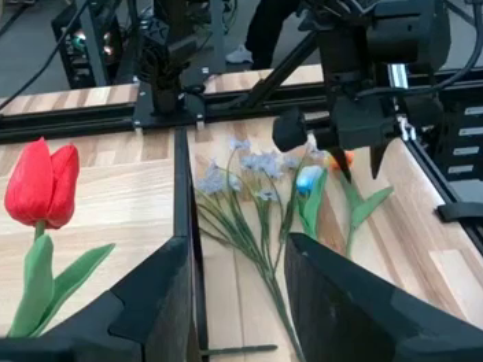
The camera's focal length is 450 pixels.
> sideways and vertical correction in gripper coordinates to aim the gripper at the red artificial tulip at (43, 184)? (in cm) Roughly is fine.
It's 9 cm to the left and 2 cm down in the gripper's frame.
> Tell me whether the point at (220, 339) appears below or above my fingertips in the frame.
The point at (220, 339) appears below the fingertips in the frame.
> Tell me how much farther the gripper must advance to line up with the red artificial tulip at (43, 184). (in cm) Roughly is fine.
Approximately 10 cm.
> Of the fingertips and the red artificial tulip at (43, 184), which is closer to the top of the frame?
The red artificial tulip at (43, 184) is nearer the top of the frame than the fingertips.
